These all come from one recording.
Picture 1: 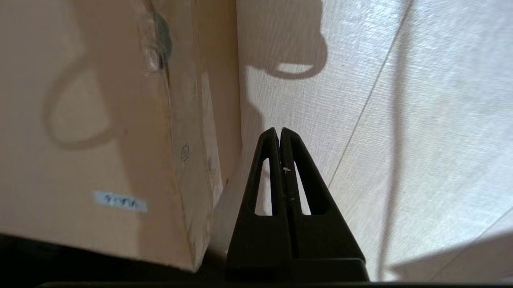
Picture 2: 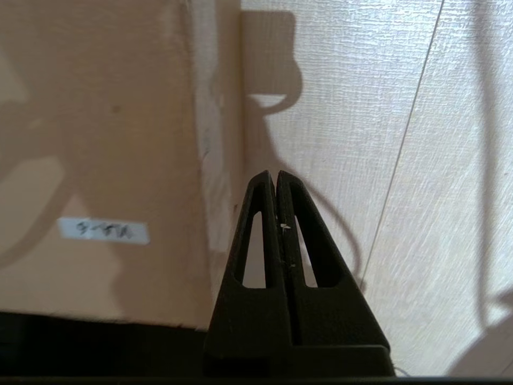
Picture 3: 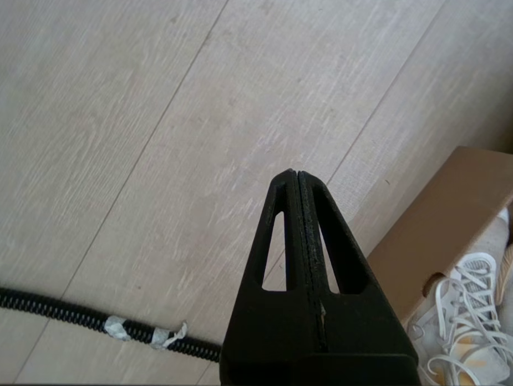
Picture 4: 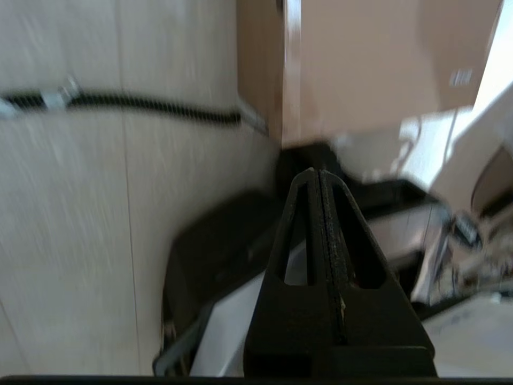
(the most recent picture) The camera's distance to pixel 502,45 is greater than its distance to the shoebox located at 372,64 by 28.0 centimeters.
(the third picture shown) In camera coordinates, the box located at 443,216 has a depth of 39.7 centimeters.
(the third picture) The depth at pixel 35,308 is 43.9 centimeters.
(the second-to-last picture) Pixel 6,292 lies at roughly 43.9 centimeters from the camera.
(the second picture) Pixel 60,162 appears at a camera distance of 12.7 centimeters.
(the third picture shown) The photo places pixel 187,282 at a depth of 45.6 centimeters.
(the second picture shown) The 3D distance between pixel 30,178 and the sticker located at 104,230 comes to 3.5 centimeters.
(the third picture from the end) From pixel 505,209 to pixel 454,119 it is 10.1 centimeters.
